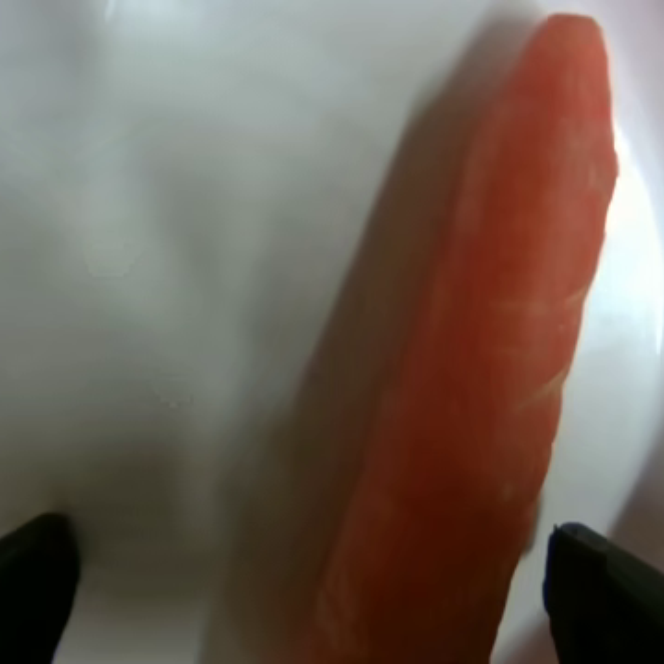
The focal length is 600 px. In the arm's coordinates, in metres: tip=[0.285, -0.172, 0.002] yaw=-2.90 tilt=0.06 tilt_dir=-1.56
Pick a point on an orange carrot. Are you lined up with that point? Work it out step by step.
Orange carrot: at (436, 524)
Spot straight below the gripper: (307, 528)
Error right in the image ≈ 0.017 m
Error up in the image ≈ 0.013 m
Image right, in the arm's axes = (cos(yaw), sin(yaw)) = (cos(-2.90), sin(-2.90)) = (-0.971, -0.239)
Image up, in the arm's axes = (-sin(yaw), cos(yaw)) = (0.239, -0.971)
Move = error right × image right + error up × image up = 0.017 × (-0.971, -0.239) + 0.013 × (0.239, -0.971) = (-0.013, -0.017) m
Goal = tip + move = (0.285, -0.172) + (-0.013, -0.017) = (0.272, -0.189) m
Length of the move = √((-0.013)² + (-0.017)²) = 0.021 m
Lined up (within 0.02 m)? 0.021 ≥ 0.02, so no
